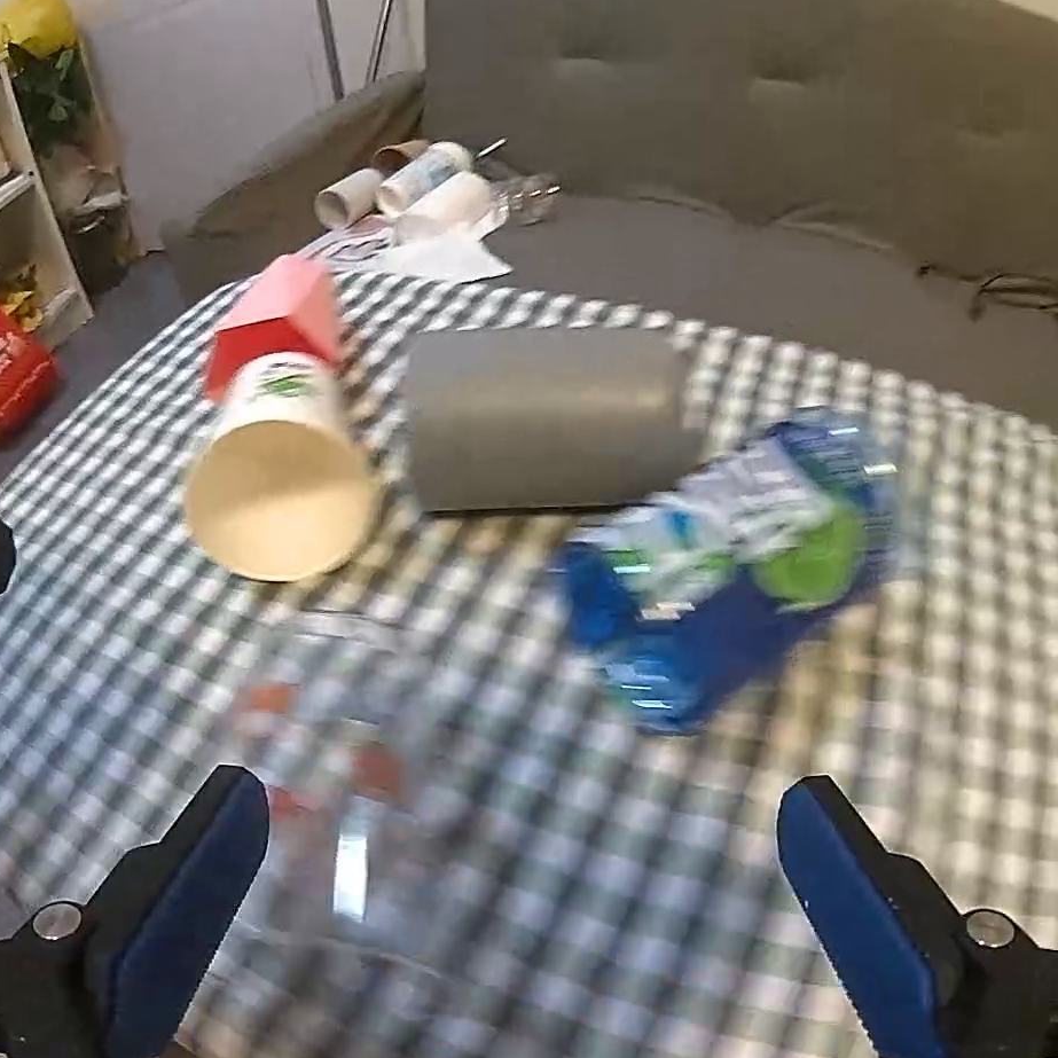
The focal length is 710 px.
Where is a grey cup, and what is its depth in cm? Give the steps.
Position in the image: (542, 428)
Edges: (405, 422), (686, 415)
Size in the image = √((686 - 405)² + (422 - 415)²) = 281 px
Actual size ≈ 9.7 cm
Distance = focal length × actual size / size in the image = 710 × 9.7 / 281 = 24.5 cm
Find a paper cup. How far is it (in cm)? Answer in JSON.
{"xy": [285, 473], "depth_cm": 24.9}
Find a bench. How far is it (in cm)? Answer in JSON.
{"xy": [832, 263], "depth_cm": 82.3}
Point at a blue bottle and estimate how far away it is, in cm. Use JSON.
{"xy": [726, 571], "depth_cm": 17.9}
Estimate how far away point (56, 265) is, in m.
1.414
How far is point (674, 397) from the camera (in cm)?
23.6
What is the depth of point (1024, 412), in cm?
63.3
